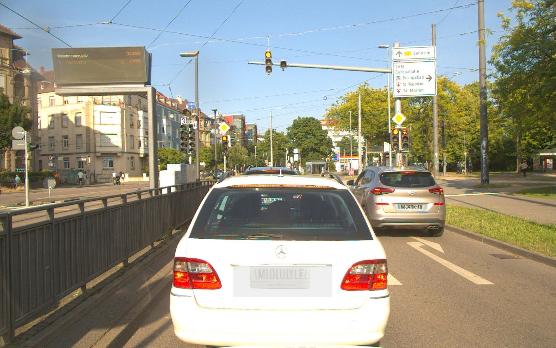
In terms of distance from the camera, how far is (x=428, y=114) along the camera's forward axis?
5078 cm

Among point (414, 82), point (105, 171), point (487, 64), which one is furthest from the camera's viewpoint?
point (105, 171)

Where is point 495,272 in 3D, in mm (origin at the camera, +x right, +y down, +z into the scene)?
(3285, 1490, 7207)

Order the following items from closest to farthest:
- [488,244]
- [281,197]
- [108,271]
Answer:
[281,197] < [108,271] < [488,244]

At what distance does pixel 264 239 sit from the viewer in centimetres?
328

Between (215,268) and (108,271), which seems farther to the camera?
(108,271)

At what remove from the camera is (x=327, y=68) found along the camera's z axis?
63.1 ft

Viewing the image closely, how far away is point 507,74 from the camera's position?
22.8 meters

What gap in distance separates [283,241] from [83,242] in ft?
8.65

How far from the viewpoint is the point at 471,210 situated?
14392 millimetres

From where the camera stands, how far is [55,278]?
4.24 metres

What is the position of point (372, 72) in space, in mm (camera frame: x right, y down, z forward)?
(3704, -3869, 19196)

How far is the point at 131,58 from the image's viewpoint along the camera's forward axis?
8.35 metres

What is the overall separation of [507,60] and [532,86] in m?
1.68

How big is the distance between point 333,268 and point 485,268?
17.2 ft

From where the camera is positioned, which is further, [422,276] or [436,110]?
[436,110]

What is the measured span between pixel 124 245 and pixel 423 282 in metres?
4.15

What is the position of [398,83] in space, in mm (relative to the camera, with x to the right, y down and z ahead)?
(4711, -3410, 19013)

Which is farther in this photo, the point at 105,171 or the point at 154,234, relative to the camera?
the point at 105,171

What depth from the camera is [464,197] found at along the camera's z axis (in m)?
21.1

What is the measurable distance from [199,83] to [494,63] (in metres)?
18.3

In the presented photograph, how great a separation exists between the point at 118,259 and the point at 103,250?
0.47 m

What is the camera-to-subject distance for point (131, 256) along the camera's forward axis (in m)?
6.47
